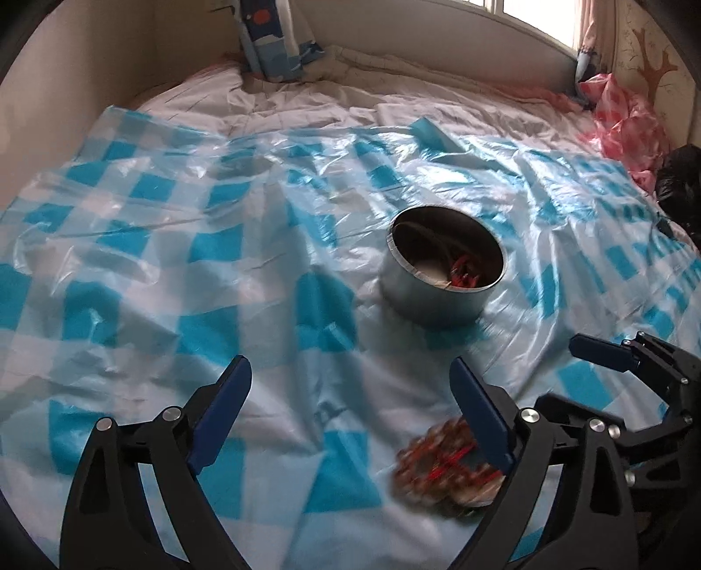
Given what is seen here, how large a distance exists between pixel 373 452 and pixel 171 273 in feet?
0.74

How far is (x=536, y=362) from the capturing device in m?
0.17

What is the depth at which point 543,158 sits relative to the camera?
0.45 meters

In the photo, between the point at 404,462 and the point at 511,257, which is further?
the point at 511,257

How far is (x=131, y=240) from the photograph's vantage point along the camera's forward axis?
0.21 metres

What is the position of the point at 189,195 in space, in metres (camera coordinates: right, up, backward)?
(-0.210, 0.119, -0.297)

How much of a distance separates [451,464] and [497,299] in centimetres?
15.1

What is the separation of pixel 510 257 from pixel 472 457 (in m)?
0.20

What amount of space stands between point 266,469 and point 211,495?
0.04 metres

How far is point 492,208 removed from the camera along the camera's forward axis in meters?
0.30

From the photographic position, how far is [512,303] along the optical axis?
0.21 m

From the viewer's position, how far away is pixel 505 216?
0.30 metres

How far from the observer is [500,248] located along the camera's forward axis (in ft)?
0.64

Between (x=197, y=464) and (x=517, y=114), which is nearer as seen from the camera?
(x=197, y=464)

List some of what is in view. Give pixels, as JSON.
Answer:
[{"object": "round tin", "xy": [443, 281]}]

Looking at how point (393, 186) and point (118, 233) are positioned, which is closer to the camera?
point (118, 233)

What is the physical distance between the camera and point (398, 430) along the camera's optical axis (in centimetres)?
15.0

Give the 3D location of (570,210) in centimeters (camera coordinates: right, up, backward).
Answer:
(34.7, 11.8, -30.5)
